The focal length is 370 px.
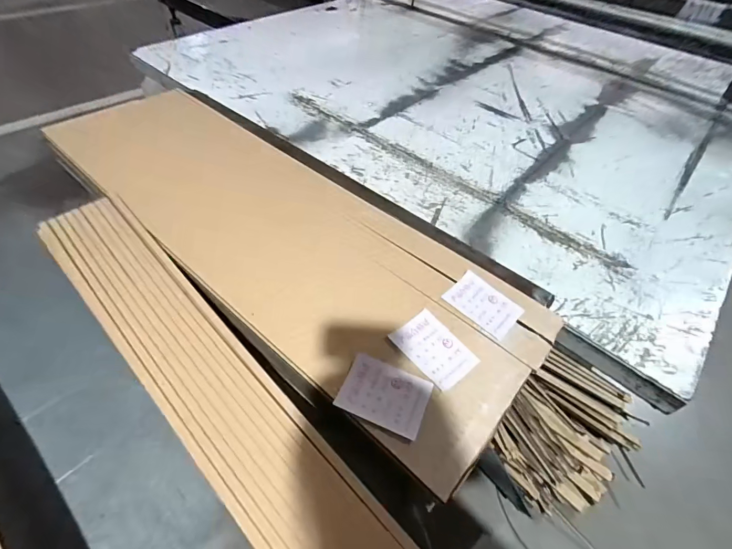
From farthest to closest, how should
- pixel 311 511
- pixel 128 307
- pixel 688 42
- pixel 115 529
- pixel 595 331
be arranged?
pixel 688 42, pixel 595 331, pixel 128 307, pixel 115 529, pixel 311 511

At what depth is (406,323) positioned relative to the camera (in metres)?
0.532

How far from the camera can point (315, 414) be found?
507mm

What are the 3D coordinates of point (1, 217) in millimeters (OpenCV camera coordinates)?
(-700, -110, 713)

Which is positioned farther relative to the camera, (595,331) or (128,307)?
(595,331)

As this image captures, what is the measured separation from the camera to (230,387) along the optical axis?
18.09 inches

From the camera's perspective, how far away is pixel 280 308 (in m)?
0.547

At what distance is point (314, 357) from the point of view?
1.629 ft

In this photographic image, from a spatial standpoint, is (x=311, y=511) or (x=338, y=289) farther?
(x=338, y=289)

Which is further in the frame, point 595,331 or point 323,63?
point 323,63

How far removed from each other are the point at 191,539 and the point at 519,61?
1687 mm

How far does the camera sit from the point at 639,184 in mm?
932

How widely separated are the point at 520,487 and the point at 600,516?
287 millimetres

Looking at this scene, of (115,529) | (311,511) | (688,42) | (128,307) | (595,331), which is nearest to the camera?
(311,511)

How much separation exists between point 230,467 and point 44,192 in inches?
29.88

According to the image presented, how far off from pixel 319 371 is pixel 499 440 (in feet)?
3.381

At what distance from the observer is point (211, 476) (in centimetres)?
39.5

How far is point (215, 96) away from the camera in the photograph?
1124 mm

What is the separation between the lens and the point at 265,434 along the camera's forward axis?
423mm

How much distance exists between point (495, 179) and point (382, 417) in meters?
0.703

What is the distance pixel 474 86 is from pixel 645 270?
840 mm

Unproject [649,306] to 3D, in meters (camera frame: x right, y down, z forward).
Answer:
(0.535, 0.060, 0.699)

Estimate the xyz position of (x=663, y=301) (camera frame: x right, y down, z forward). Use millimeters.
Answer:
(568, 52, 709)
